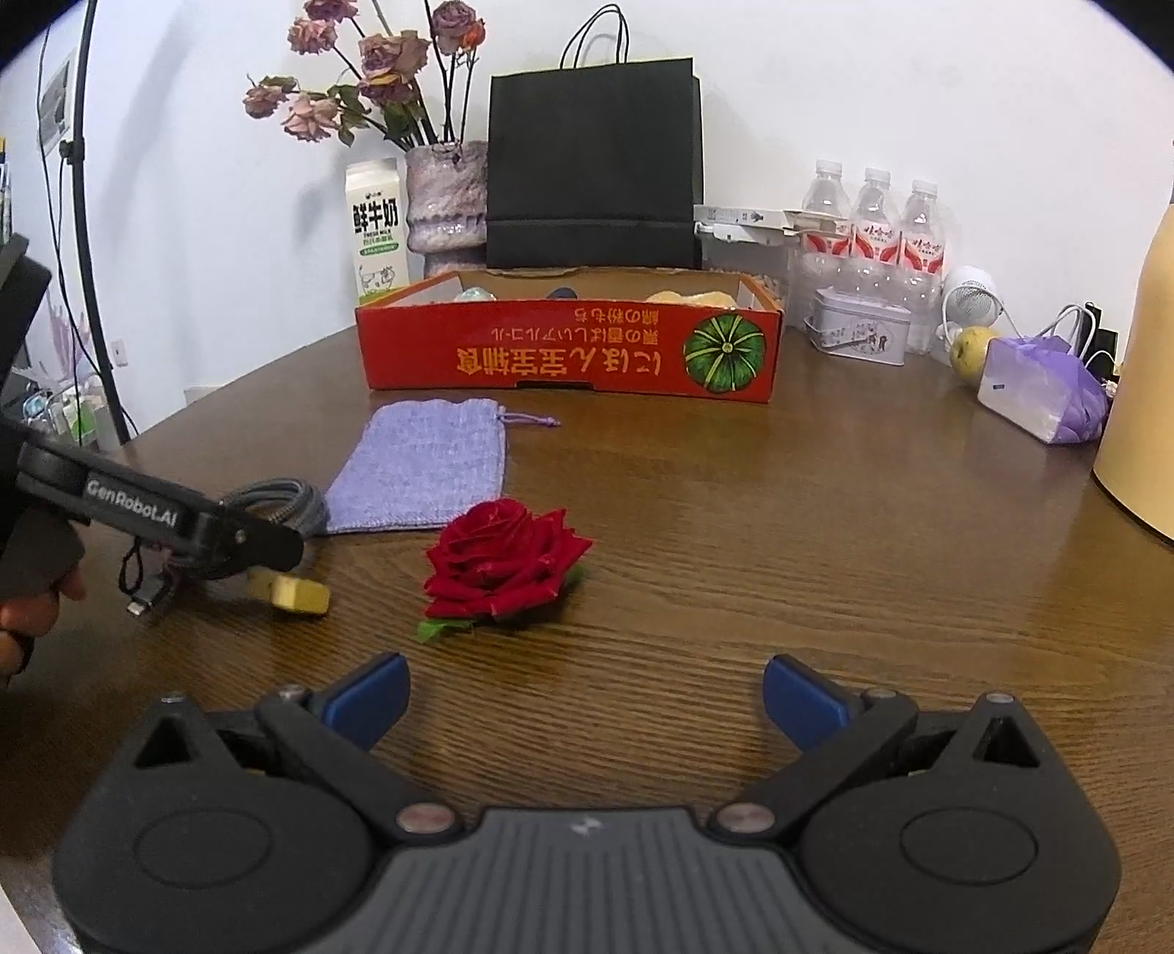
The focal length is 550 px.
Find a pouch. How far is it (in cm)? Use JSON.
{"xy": [423, 467], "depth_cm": 28.9}
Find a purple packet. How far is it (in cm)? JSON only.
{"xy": [1043, 390], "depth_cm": 34.1}
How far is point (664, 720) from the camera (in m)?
0.158
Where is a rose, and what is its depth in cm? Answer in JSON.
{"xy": [507, 562], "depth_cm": 17.7}
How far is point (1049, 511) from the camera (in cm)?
25.9
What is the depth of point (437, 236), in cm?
59.4
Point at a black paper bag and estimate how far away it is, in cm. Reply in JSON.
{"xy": [591, 166], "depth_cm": 51.4}
